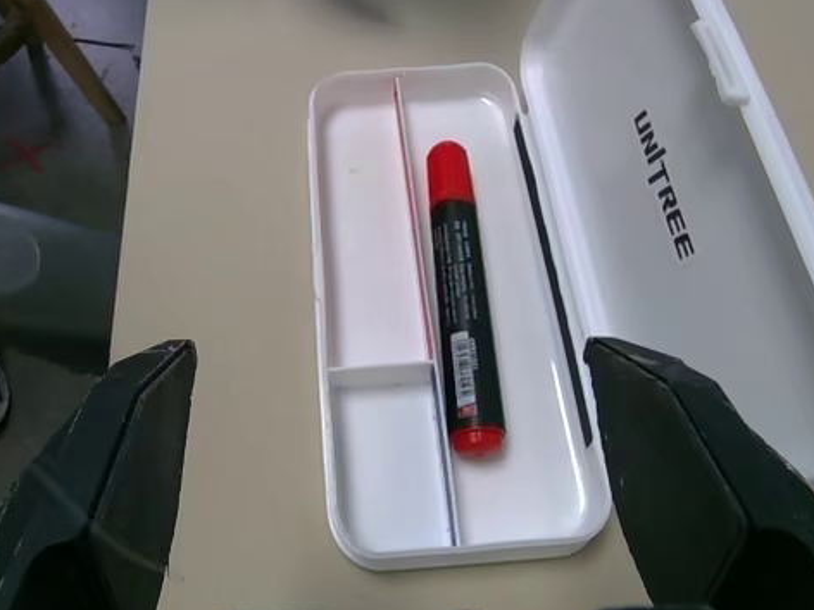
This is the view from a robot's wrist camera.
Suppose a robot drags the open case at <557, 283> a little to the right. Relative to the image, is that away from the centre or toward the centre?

Away from the centre

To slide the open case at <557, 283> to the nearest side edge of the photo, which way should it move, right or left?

Right

